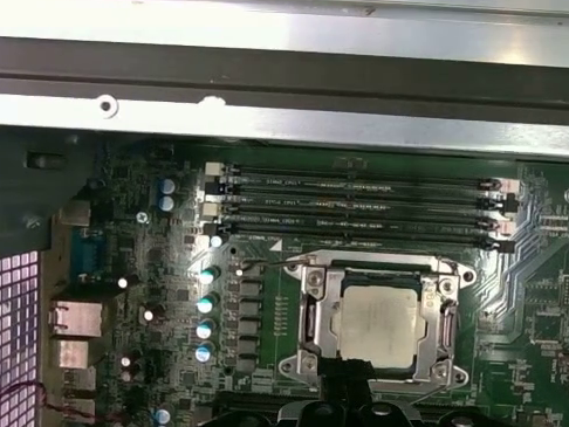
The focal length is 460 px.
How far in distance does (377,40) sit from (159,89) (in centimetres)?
20.3

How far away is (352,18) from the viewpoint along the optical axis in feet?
0.88

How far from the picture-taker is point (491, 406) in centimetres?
25.1

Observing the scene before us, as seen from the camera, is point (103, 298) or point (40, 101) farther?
point (103, 298)

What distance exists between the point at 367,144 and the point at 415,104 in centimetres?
1.3

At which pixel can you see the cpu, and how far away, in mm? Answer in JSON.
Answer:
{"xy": [377, 319], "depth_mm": 245}

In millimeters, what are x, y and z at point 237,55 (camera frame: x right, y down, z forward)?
(-10, -34, 98)

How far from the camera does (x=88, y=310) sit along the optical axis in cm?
23.5

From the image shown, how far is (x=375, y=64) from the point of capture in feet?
0.31

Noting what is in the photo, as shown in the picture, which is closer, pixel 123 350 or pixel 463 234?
pixel 463 234

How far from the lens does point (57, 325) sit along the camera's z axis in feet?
0.77

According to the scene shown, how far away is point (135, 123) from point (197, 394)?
203 millimetres

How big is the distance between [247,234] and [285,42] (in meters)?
0.12

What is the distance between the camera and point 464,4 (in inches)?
10.27

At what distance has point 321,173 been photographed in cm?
24.9

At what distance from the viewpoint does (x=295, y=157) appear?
250mm

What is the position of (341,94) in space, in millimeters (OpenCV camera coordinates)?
(12, -25, 97)

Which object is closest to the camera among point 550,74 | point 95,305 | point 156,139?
point 550,74
